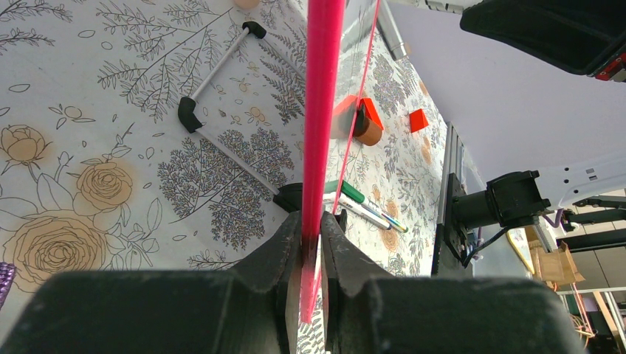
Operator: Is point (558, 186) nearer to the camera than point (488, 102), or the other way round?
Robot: point (558, 186)
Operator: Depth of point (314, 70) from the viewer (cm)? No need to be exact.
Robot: 6 cm
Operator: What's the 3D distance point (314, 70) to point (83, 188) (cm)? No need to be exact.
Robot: 16 cm
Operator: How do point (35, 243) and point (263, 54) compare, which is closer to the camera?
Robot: point (35, 243)
